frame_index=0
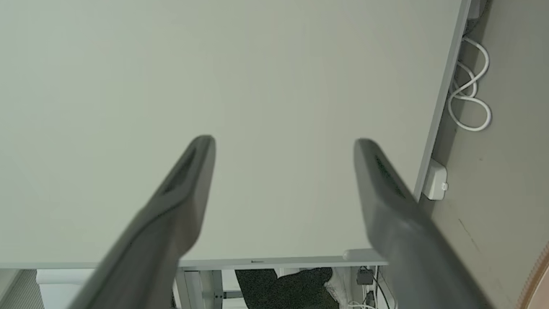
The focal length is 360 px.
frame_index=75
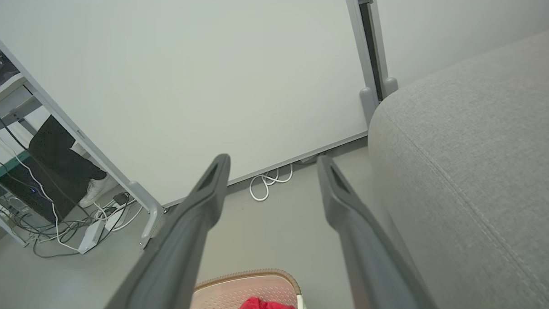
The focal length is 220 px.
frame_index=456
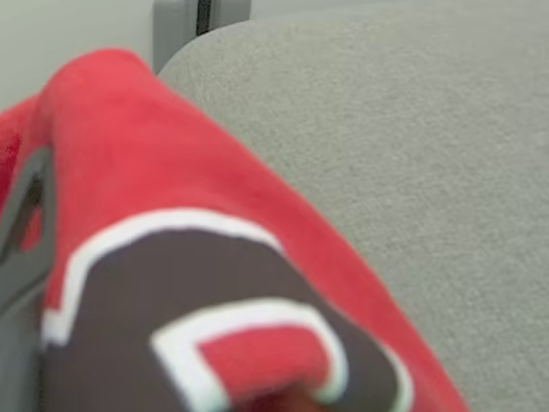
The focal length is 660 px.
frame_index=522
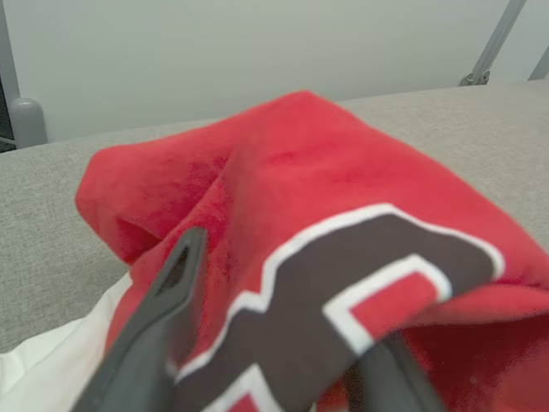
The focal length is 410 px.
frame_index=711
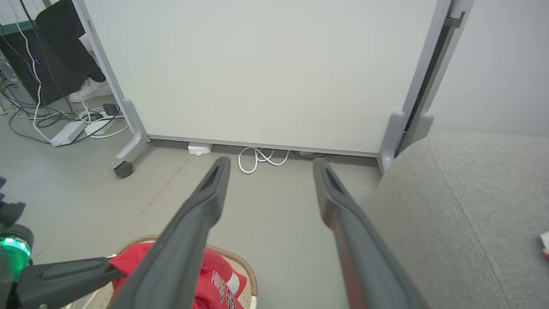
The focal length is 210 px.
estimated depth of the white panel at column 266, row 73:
0.630 metres
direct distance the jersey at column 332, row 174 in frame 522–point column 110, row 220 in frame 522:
0.085 metres
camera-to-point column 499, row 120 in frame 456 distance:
0.399 metres
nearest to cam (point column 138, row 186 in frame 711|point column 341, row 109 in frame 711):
Point column 341, row 109 in frame 711
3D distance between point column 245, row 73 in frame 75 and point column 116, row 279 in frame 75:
0.924 metres
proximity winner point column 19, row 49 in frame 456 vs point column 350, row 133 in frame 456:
Point column 350, row 133 in frame 456
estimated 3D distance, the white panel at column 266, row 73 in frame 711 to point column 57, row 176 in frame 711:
0.940 metres
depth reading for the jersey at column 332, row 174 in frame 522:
0.091 metres
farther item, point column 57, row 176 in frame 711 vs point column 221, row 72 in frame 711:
Point column 57, row 176 in frame 711
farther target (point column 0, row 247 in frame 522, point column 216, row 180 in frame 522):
Point column 0, row 247 in frame 522
